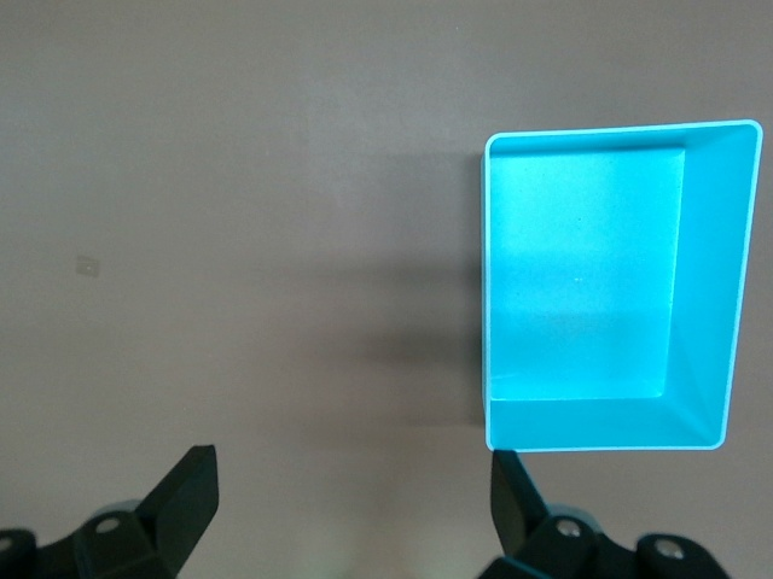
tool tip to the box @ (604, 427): 18in.
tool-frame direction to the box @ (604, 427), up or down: Down.
